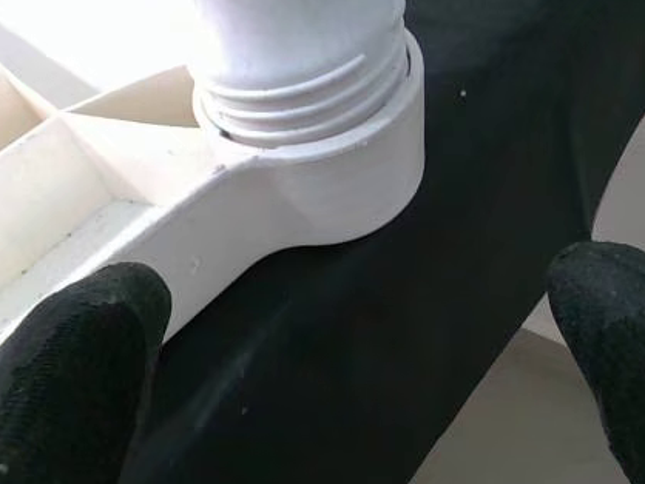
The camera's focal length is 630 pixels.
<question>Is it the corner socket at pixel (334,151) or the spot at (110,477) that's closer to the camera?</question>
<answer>The spot at (110,477).</answer>
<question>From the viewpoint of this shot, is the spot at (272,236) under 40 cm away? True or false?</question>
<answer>True.</answer>
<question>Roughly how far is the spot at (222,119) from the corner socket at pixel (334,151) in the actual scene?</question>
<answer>Roughly 2.8 cm.</answer>
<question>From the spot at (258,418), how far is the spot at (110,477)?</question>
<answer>Roughly 9.0 cm.</answer>
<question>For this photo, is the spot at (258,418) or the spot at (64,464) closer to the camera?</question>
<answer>The spot at (64,464).</answer>
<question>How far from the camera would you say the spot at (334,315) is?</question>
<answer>Roughly 17.8 cm.</answer>
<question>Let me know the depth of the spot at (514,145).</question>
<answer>Roughly 22.6 cm.</answer>
